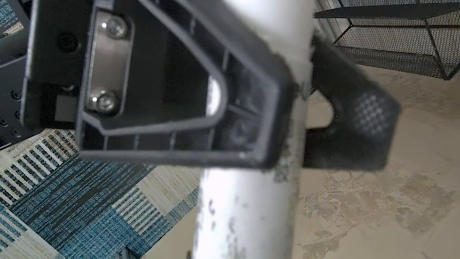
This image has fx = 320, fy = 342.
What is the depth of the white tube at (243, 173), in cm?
7.1
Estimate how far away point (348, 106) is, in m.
0.071
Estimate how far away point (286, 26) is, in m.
0.066
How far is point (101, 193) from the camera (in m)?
0.725
